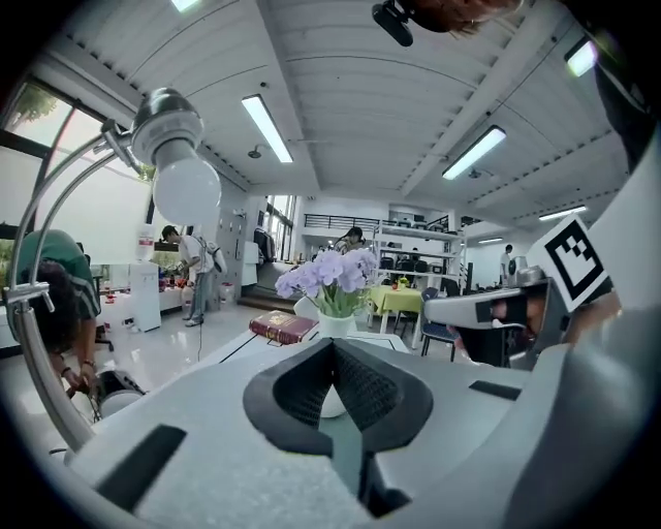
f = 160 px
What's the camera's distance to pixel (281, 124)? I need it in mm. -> about 1559 mm
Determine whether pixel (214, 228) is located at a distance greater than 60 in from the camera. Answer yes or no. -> yes
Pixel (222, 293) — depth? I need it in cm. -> about 230.7 cm
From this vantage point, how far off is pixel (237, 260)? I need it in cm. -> about 273.8 cm
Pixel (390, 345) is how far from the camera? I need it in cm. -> about 51.9 cm
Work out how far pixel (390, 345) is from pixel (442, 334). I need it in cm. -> about 124.4 cm
